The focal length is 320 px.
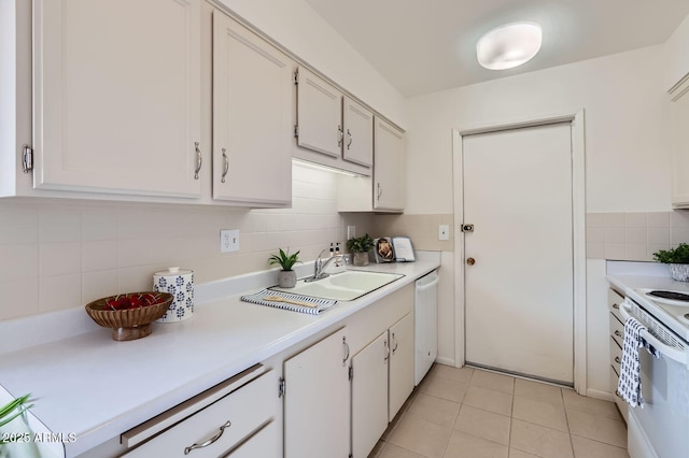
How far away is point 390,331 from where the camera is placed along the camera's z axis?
1792 millimetres

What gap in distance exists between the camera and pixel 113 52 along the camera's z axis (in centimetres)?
89

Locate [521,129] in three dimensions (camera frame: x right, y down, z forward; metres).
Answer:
(1.36, -0.77, 2.47)

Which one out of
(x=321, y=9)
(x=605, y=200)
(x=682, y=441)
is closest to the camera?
(x=682, y=441)

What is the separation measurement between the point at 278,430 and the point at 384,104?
219 cm

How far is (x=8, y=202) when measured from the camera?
0.92m

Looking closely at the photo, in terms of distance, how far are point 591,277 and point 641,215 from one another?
1.62 feet

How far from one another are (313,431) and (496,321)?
1917mm

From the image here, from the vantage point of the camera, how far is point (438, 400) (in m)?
2.20

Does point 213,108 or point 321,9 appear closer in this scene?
point 213,108

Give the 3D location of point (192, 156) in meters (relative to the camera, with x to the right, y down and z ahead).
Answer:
(-0.52, -0.25, 1.10)

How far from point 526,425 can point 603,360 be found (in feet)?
2.56

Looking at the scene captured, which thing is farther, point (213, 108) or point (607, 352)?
point (607, 352)

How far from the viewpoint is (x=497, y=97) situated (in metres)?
2.51

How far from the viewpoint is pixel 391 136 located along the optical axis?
8.53 feet

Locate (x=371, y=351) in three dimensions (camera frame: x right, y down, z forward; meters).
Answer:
(0.14, 0.60, 1.59)

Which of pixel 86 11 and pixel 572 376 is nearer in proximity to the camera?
pixel 86 11

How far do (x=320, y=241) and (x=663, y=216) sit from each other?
7.18 feet

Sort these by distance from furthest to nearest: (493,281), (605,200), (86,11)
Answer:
(493,281)
(605,200)
(86,11)

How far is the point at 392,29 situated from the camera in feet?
6.13

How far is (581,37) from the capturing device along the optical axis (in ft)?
6.38

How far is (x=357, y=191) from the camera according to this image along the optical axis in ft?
7.69

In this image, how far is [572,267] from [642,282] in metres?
0.47
